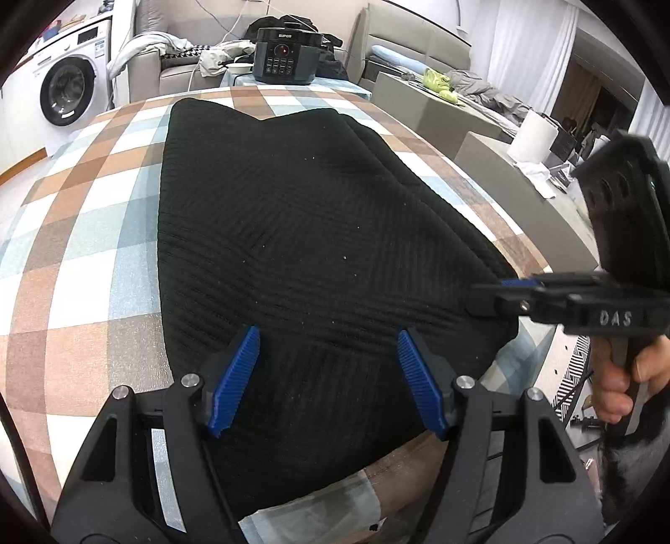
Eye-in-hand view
How far from the camera would you say the black knit garment located at (302, 250) is? Reply in plain English. I'd say 17.6 cm.
What's the depth to the point at (503, 373)? Reply in plain English. I'd estimate 17.0 cm.
Estimate the real-world distance between the point at (287, 324) and the point at (324, 349). Reply in plain English. About 2.5 cm, straight-line.
